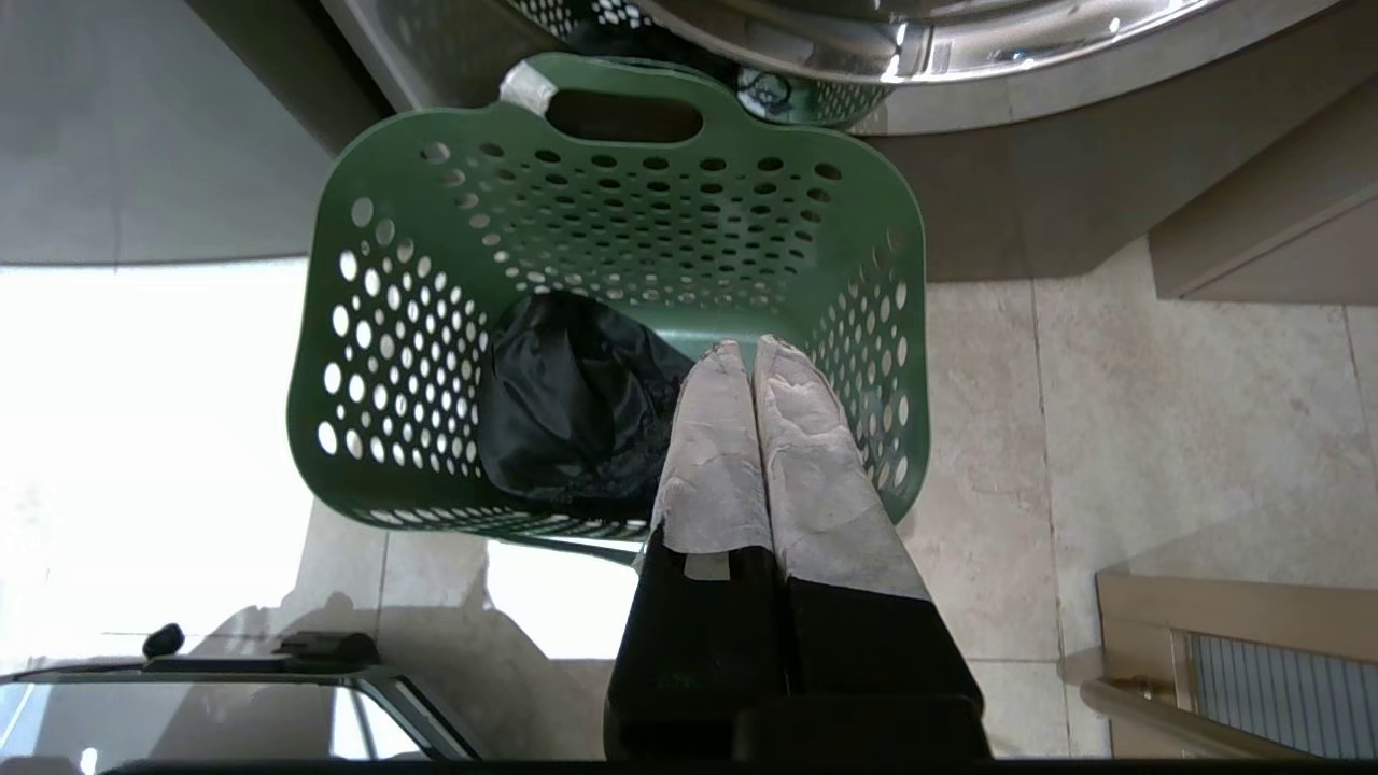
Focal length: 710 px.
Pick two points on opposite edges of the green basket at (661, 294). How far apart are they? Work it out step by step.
True size ≈ 38.2 cm
Opposite edges: (304, 303), (926, 289)
Size in pixels = √((926 − 304)² + (303 − 289)²) = 622 px
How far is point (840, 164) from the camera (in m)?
0.467
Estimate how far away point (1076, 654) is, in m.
0.672
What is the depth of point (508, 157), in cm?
49.0
